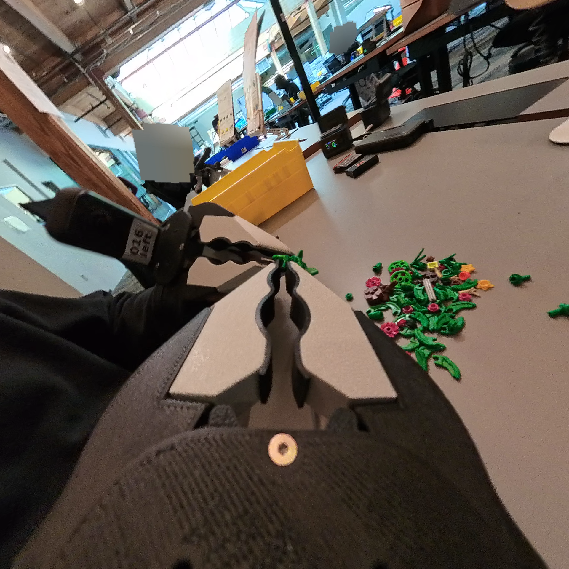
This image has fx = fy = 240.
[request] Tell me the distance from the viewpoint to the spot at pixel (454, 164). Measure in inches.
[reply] 12.7 in
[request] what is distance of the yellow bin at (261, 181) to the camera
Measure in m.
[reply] 0.491 m
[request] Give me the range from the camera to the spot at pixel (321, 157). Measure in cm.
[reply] 68.6 cm
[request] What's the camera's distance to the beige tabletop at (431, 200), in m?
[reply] 0.292 m
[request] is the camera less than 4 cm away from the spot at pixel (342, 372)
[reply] No
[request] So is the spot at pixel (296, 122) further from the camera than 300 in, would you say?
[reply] No
